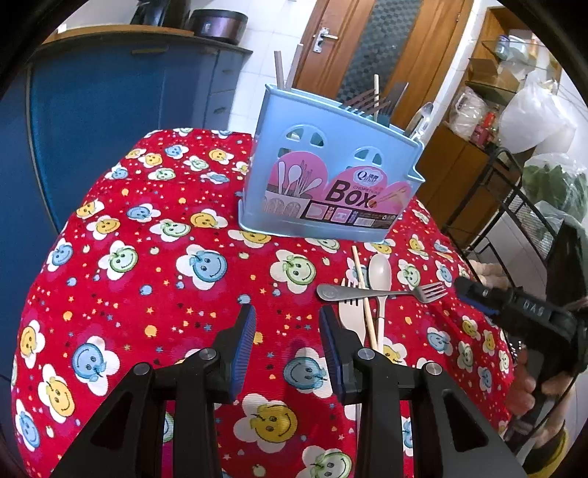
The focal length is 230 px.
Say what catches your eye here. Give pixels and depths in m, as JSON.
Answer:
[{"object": "blue utensil box", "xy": [331, 177], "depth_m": 0.191}]

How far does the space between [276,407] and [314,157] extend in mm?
187

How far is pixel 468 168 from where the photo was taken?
2.392ft

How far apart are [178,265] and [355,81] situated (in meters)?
1.40

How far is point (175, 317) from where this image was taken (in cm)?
13.8

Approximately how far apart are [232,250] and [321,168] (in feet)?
0.34

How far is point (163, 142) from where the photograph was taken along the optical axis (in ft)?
1.04

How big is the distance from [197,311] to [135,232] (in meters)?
0.10

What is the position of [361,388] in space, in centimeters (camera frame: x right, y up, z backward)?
(2.4, -4.6, -6.3)

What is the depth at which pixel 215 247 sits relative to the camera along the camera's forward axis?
18.4 cm

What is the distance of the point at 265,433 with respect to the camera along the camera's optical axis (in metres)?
0.10

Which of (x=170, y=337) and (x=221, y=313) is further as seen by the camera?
(x=221, y=313)

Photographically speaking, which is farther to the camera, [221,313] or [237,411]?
[221,313]

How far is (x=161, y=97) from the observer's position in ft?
1.71

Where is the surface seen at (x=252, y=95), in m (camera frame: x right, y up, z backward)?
(-0.227, 0.969, -1.154)

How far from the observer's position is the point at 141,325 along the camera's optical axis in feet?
0.41

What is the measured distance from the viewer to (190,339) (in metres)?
0.13

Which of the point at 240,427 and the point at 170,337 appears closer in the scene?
the point at 240,427
